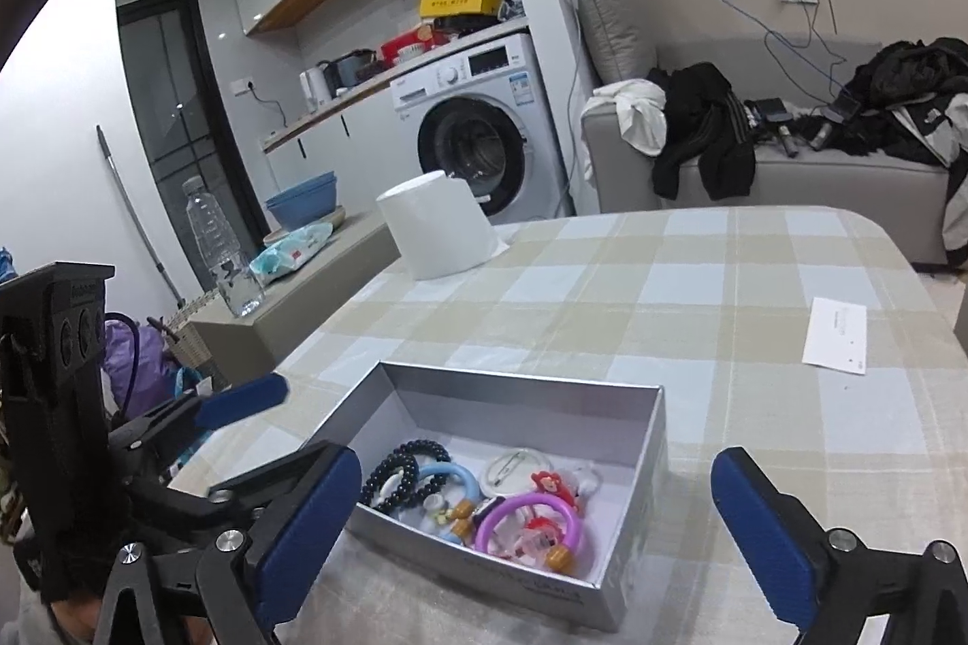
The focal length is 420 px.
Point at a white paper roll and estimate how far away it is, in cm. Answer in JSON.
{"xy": [441, 230], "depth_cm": 50.0}
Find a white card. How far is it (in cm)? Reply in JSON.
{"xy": [834, 335], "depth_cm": 25.6}
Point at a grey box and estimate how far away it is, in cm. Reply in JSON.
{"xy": [482, 415], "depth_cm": 24.4}
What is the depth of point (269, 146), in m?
1.904
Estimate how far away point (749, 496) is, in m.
0.084
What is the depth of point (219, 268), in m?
0.464
